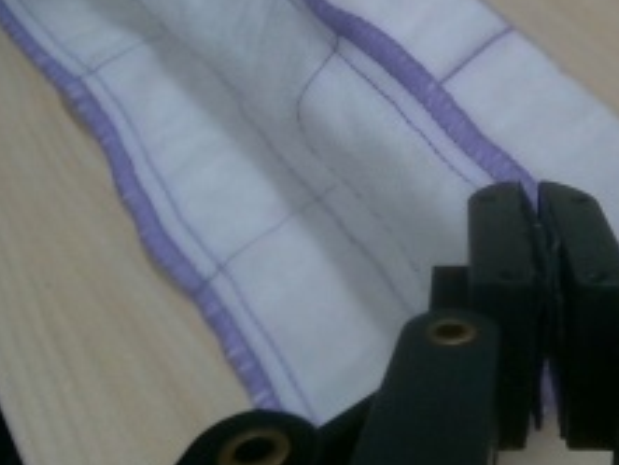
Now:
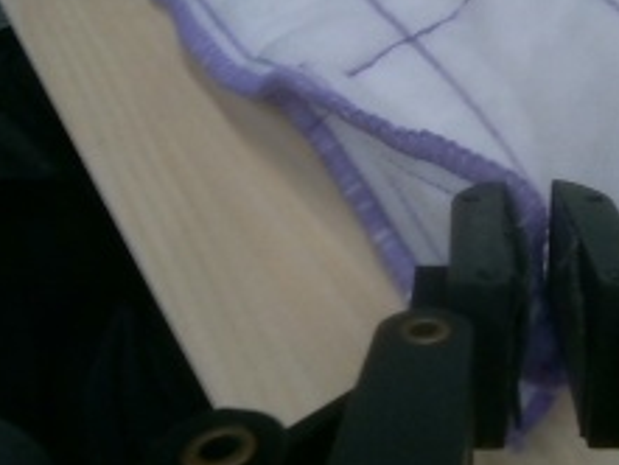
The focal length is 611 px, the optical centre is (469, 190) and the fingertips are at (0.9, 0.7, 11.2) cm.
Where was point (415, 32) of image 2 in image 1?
[321, 192]
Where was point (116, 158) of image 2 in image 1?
[0, 327]
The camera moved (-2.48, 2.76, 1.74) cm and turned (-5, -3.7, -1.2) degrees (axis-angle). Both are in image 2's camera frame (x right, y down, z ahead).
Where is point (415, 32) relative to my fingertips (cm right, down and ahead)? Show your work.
In image 1: (321, 192)
Lens distortion: small
With the camera's turn undone = (321, 192) rotated by (5, 3.7, 1.2) degrees = (362, 136)
Parallax in y = 136 − 32 = 104 px
Pixels from centre = 136 − 190 = -54 px
Depth = (focal length × move down − pixels from centre × move ahead) / parallax = (611 × 2.76 − (-54) × 1.74) / 104 = (1686.36 − (-93.96)) / 104 = 1780.32 / 104 = 17.1 cm
Right of the camera = (x − centre x) × depth / focal length = (415 − 469) × 17.1 / 611 = -1.5 cm
Down from the camera = (y − centre y) × depth / focal length = (32 − 190) × 17.1 / 611 = -4.4 cm
From the fingertips = (right, down, depth) − fingertips = (-1.5, -4.4, 17.1) − (0.9, 0.7, 11.2) = (-2.4, -5.1, 5.9) cm
If I closed now, would that point be between the fingertips? no
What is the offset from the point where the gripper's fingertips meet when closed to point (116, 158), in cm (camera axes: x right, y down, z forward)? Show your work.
In image 1: (0, 327)
Lens distortion: small
With the camera's turn undone = (0, 327) rotated by (5, 3.7, 1.2) degrees = (64, 258)
Parallax in y = 258 − 158 = 100 px
Pixels from centre = 258 − 190 = 68 px
Depth = (focal length × move down − pixels from centre × move ahead) / parallax = (611 × 2.76 − 68 × 1.74) / 100 = (1686.36 − 118.32) / 100 = 1568.04 / 100 = 15.7 cm
Right of the camera = (x − centre x) × depth / focal length = (116 − 469) × 15.7 / 611 = -9.1 cm
Down from the camera = (y − centre y) × depth / focal length = (158 − 190) × 15.7 / 611 = -0.8 cm
From the fingertips = (right, down, depth) − fingertips = (-9.1, -0.8, 15.7) − (0.9, 0.7, 11.2) = (-10.0, -1.5, 4.5) cm
If I closed now, would that point be between the fingertips? no
